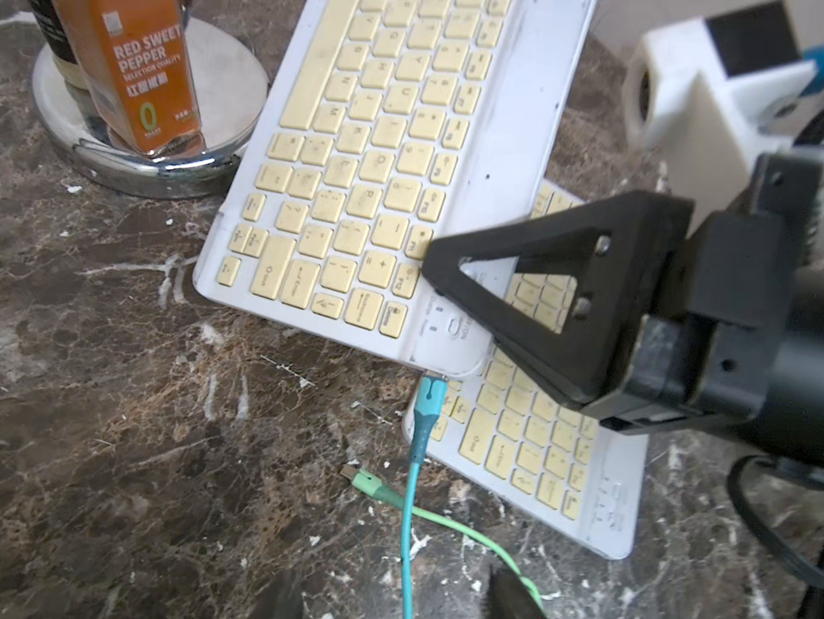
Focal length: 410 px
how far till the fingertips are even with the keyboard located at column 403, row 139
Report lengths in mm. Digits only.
144
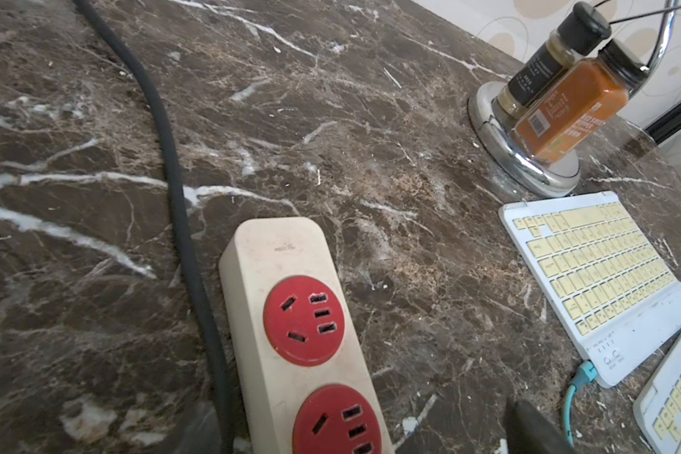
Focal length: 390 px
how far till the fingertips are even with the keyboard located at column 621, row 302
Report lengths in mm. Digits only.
211
